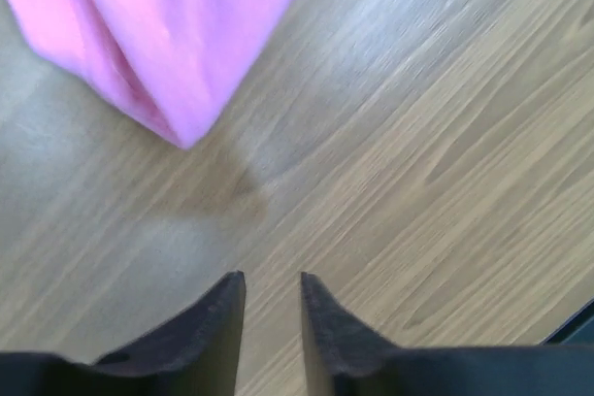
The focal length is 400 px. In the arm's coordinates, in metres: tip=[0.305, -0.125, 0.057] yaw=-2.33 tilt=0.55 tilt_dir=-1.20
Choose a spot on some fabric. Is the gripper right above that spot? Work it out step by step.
Fabric: pixel (166, 50)
Going straight down, the gripper lands at: (253, 239)
Error right in the picture ≈ -0.028 m
Error up in the picture ≈ 0.079 m
Picture right, in the arm's axes = (cos(yaw), sin(yaw)) = (cos(-2.33), sin(-2.33)) = (-0.688, -0.725)
Picture up, in the arm's axes = (-sin(yaw), cos(yaw)) = (0.725, -0.688)
Move = error right × picture right + error up × picture up = -0.028 × (-0.688, -0.725) + 0.079 × (0.725, -0.688) = (0.077, -0.034) m
Goal = tip + move = (0.305, -0.125) + (0.077, -0.034) = (0.382, -0.159) m
Distance to move = √(0.077² + (-0.034)²) = 0.084 m
Lined up (within 0.02 m)? 0.084 ≥ 0.02, so no
